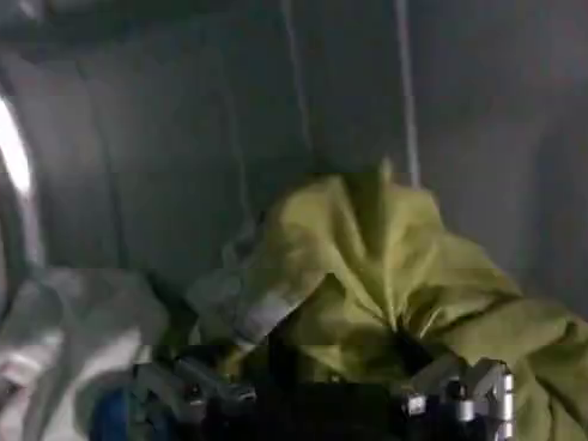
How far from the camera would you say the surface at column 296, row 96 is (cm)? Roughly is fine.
26 cm.

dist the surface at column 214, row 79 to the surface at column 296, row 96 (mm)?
Estimated: 59 mm.

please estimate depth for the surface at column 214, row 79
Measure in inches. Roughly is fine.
Approximately 11 in.

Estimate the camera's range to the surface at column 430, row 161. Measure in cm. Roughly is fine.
Estimated at 26 cm.

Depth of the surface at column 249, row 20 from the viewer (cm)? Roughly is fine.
Depth: 25 cm.

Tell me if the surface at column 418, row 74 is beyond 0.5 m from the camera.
Nope.

